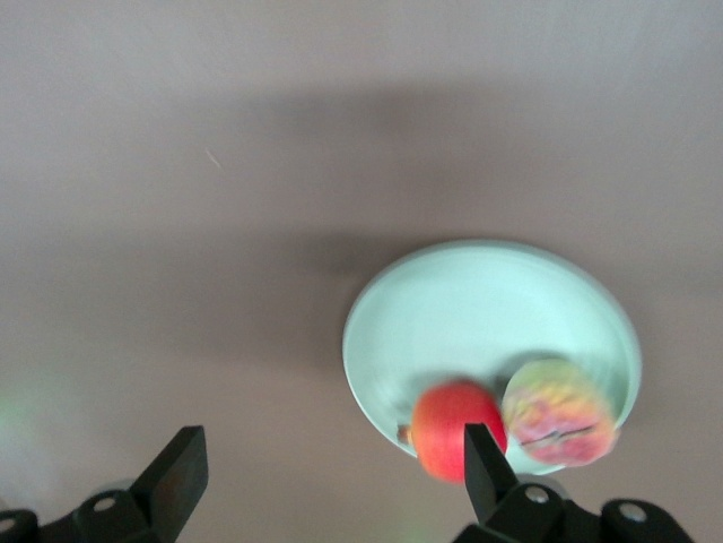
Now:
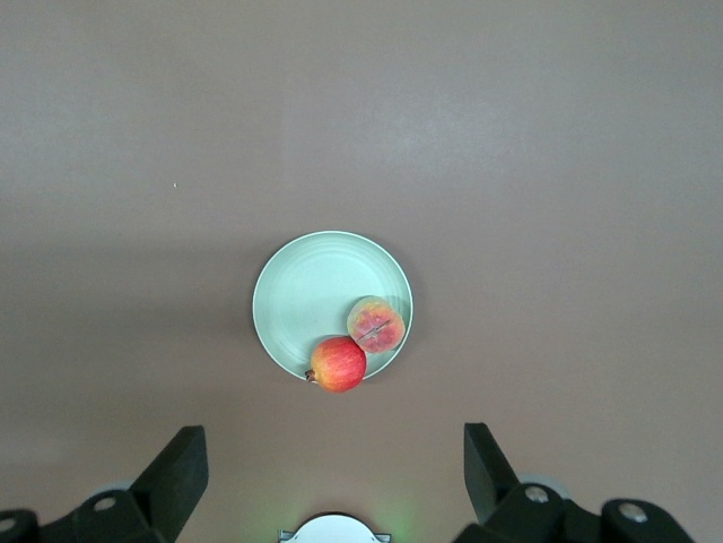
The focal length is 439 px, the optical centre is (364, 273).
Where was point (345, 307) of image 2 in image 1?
[502, 362]
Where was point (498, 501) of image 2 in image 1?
on the gripper
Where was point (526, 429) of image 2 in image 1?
out of view
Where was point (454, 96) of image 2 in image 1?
out of view
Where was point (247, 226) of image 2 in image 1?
[338, 227]
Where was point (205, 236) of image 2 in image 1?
[275, 240]
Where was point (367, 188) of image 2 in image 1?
[565, 158]
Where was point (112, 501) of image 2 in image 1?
on the gripper
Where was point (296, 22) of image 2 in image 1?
out of view
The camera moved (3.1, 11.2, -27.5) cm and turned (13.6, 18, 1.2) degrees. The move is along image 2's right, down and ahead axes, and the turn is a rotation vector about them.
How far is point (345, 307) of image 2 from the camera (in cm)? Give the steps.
In image 1: (502, 362)
Lens distortion: small
Corrected for the turn = (502, 362) rotated by (-13.6, -18, -1.2) degrees = (367, 470)
Parallax in y = 470 - 307 = 163 px
Pixels from centre = 470 - 273 = 197 px
Depth = (focal length * move down - pixels from centre * move ahead) / parallax = (439 * 11.2 - 197 * (-27.5)) / 163 = (4916.8 - (-5417.5)) / 163 = 10334.3 / 163 = 63.4 cm
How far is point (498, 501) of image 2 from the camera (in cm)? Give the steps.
In image 1: it moves with the camera, so can't triangulate
Depth by eye ≈ 11.1 cm
